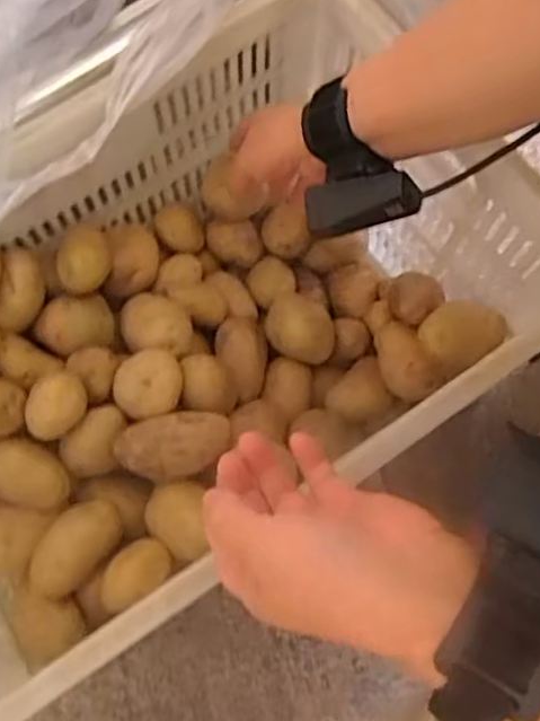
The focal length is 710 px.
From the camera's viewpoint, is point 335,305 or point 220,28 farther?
point 335,305

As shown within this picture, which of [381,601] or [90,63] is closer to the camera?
[381,601]

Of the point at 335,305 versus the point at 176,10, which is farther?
the point at 335,305

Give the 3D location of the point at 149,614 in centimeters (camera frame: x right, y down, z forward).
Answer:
(-6.5, 13.4, 38.2)

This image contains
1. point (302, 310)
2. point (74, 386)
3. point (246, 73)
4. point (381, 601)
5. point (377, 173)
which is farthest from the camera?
point (302, 310)

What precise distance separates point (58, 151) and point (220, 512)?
0.284 meters

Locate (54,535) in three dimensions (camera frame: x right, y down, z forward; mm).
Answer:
(-150, 120, 494)

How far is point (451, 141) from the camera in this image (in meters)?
0.413

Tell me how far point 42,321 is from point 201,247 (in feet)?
0.564

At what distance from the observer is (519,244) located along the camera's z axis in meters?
0.490

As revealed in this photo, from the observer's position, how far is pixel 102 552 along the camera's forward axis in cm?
50.1

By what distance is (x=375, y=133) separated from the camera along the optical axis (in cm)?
42.2

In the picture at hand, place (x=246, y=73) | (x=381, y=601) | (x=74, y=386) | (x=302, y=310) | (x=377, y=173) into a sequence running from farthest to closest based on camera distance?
(x=302, y=310)
(x=246, y=73)
(x=74, y=386)
(x=377, y=173)
(x=381, y=601)

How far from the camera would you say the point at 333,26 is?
1.655ft

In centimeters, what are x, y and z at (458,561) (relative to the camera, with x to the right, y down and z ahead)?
(7.1, 7.5, 27.8)

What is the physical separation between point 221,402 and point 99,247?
0.150 meters

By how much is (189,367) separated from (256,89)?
0.781 feet

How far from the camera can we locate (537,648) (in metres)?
0.252

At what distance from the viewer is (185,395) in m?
0.532

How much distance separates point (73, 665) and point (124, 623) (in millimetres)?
33

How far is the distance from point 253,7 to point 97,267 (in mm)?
217

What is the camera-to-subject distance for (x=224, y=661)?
632 mm

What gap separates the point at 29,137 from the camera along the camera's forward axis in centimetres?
45.6
